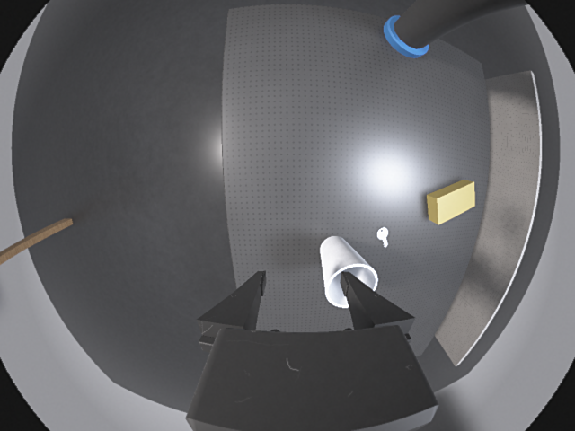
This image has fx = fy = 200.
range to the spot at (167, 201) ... 1.028 meters
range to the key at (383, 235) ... 0.323 meters
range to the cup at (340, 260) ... 0.236 meters
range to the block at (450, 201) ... 0.277 meters
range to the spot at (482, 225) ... 0.395 meters
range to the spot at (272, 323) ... 0.385 meters
